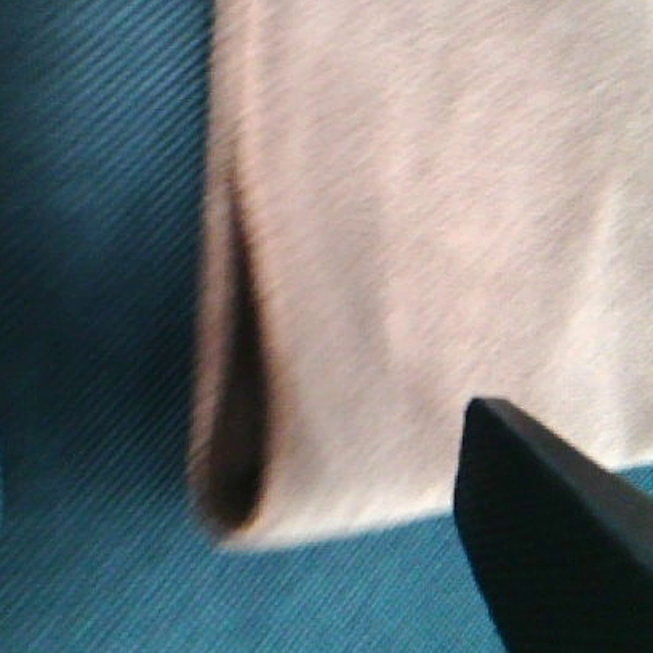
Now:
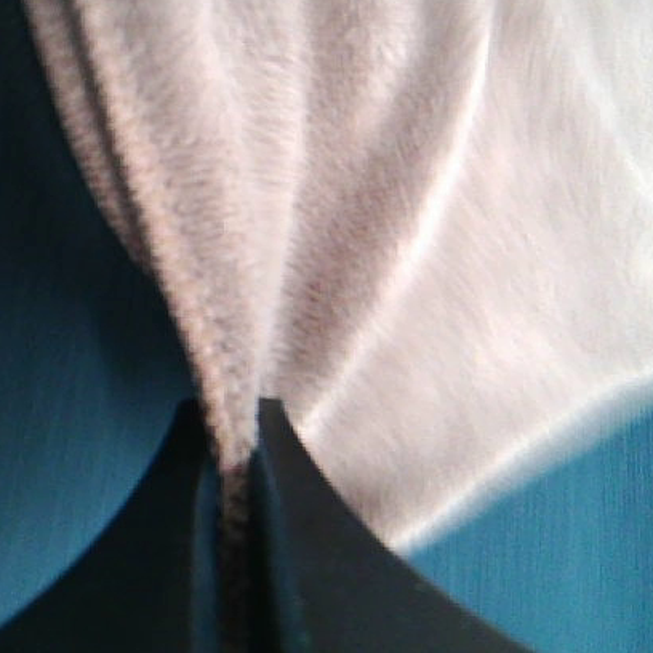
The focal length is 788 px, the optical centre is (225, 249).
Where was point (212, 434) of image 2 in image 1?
on the gripper
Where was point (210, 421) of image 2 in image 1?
on the gripper
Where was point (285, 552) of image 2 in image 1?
on the gripper
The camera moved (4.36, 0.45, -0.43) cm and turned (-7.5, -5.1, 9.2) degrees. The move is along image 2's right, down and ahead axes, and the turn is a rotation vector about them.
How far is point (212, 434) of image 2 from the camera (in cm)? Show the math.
Match in image 1: it moves with the camera, so can't triangulate
Estimated depth ≈ 10.3 cm
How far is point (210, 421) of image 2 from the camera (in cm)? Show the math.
Match in image 1: it moves with the camera, so can't triangulate
Estimated depth ≈ 10.7 cm
